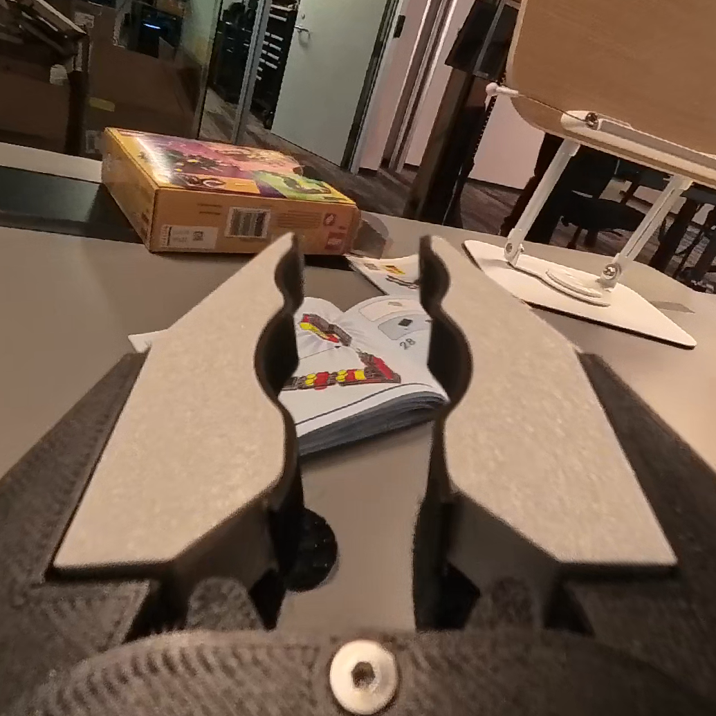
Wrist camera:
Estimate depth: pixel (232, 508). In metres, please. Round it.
Depth: 0.07 metres.

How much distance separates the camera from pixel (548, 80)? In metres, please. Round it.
Estimated at 0.45 metres.

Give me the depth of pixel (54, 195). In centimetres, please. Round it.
Roughly 39 centimetres.

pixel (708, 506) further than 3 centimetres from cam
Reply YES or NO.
YES

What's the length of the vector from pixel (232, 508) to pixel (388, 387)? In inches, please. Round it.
Somewhere around 8 inches.

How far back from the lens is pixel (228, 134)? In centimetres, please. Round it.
The depth is 416 centimetres.

